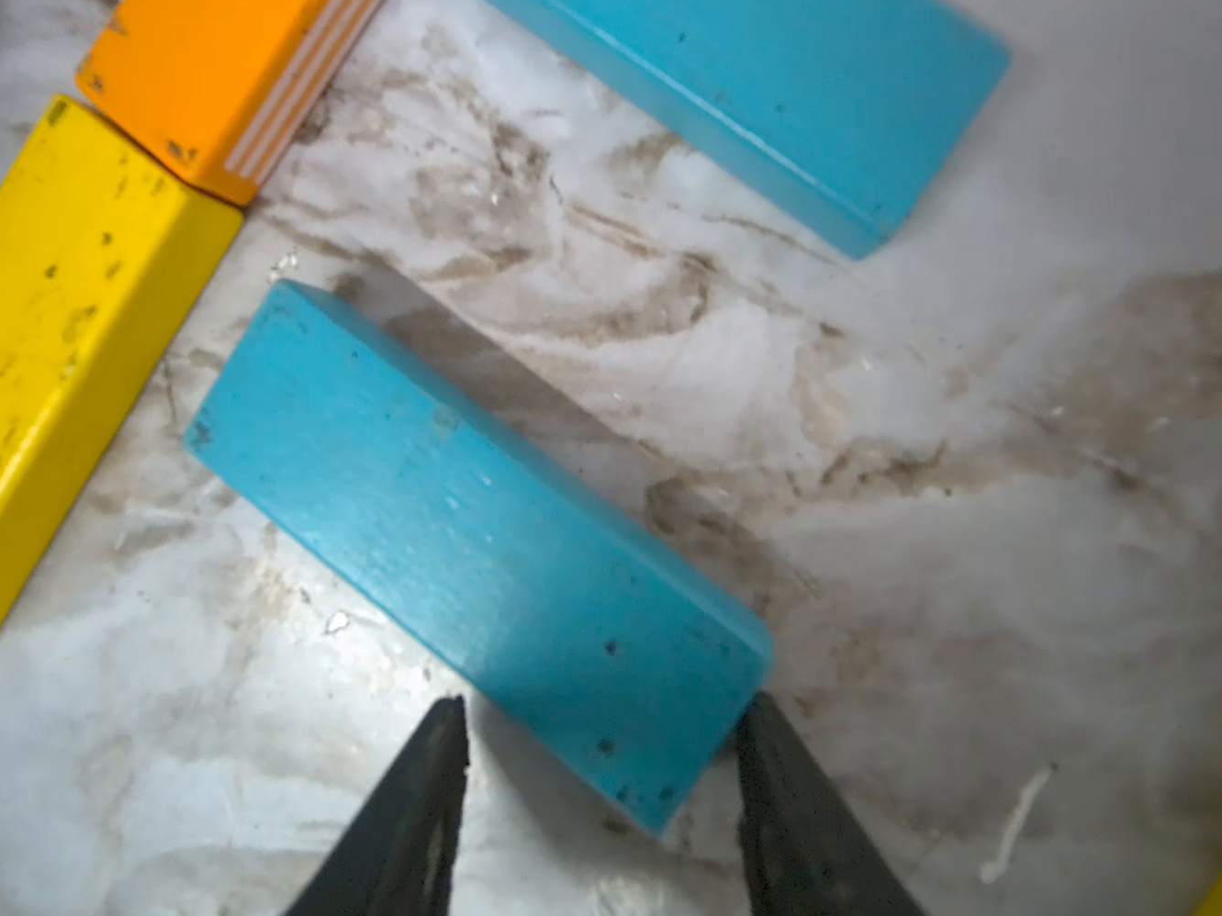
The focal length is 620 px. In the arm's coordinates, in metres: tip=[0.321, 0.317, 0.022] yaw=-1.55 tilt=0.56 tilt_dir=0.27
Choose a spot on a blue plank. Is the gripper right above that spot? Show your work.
Blue plank: at (545, 597)
Going straight down, the gripper lands at: (607, 733)
Gap right in the image ≈ -0.008 m
Gap up in the image ≈ 0.021 m
Image right, in the arm's axes = (cos(yaw), sin(yaw)) = (cos(-1.55), sin(-1.55)) = (0.021, -1.000)
Image up, in the arm's axes = (-sin(yaw), cos(yaw)) = (1.000, 0.021)
Move = gap right × image right + gap up × image up = -0.008 × (0.021, -1.000) + 0.021 × (1.000, 0.021) = (0.021, 0.008) m
Goal = tip + move = (0.321, 0.317) + (0.021, 0.008) = (0.342, 0.325) m
Length of the move = √(0.021² + 0.008²) = 0.022 m
Lined up (within 0.02 m)? 0.022 ≥ 0.02, so no
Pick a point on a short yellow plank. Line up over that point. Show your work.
Short yellow plank: at (98, 244)
Going straight down, the gripper lands at: (607, 733)
Gap right in the image ≈ -0.080 m
Gap up in the image ≈ 0.070 m
Image right, in the arm's axes = (cos(yaw), sin(yaw)) = (cos(-1.55), sin(-1.55)) = (0.021, -1.000)
Image up, in the arm's axes = (-sin(yaw), cos(yaw)) = (1.000, 0.021)
Move = gap right × image right + gap up × image up = -0.080 × (0.021, -1.000) + 0.070 × (1.000, 0.021) = (0.068, 0.081) m
Goal = tip + move = (0.321, 0.317) + (0.068, 0.081) = (0.389, 0.398) m
Length of the move = √(0.068² + 0.081²) = 0.106 m
Lined up before moving (within 0.02 m)? 0.106 ≥ 0.02, so no
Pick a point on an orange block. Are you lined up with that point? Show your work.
Orange block: at (245, 11)
Going straight down, the gripper lands at: (607, 733)
Gap right in the image ≈ -0.056 m
Gap up in the image ≈ 0.103 m
Image right, in the arm's axes = (cos(yaw), sin(yaw)) = (cos(-1.55), sin(-1.55)) = (0.021, -1.000)
Image up, in the arm's axes = (-sin(yaw), cos(yaw)) = (1.000, 0.021)
Move = gap right × image right + gap up × image up = -0.056 × (0.021, -1.000) + 0.103 × (1.000, 0.021) = (0.102, 0.058) m
Goal = tip + move = (0.321, 0.317) + (0.102, 0.058) = (0.423, 0.375) m
Length of the move = √(0.102² + 0.058²) = 0.117 m
Lined up (within 0.02 m)? 0.117 ≥ 0.02, so no
